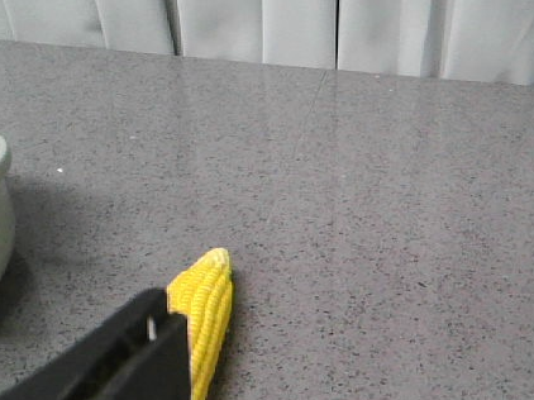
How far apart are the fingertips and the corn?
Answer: ~272 millimeters
